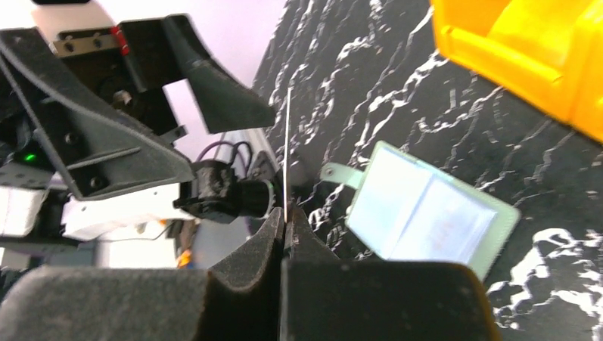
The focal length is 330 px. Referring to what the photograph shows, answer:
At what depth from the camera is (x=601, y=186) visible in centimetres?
19.6

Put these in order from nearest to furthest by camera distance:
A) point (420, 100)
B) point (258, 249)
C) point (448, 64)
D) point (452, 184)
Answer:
point (258, 249)
point (452, 184)
point (448, 64)
point (420, 100)

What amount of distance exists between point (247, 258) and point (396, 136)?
28.4 cm

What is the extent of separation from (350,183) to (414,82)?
0.429 ft

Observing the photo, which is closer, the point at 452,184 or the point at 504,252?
the point at 504,252

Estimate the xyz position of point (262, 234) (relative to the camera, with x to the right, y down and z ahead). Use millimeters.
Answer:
(-12, 21, 106)

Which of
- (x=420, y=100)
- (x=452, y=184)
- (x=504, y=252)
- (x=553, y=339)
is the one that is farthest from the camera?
(x=420, y=100)

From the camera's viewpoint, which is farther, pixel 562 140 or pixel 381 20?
pixel 381 20

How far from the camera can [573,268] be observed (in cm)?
20.1

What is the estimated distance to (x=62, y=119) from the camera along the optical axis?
192 mm

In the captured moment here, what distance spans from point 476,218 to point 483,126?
7.5 centimetres

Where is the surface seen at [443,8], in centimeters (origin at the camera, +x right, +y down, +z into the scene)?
(10.4, -11.8, 23.9)

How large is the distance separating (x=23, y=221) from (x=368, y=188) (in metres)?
0.422

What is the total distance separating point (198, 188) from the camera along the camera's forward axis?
0.449 meters

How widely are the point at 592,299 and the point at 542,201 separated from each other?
6.3cm

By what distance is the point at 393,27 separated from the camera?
0.366 metres

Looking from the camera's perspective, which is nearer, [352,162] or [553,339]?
[553,339]

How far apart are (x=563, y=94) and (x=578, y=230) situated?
0.088 m

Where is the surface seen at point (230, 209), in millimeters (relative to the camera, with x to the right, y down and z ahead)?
(-101, 56, 465)

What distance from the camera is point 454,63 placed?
294 mm

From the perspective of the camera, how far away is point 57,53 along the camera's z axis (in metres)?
0.209

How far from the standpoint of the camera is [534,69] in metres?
0.195

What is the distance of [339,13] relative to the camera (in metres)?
0.460
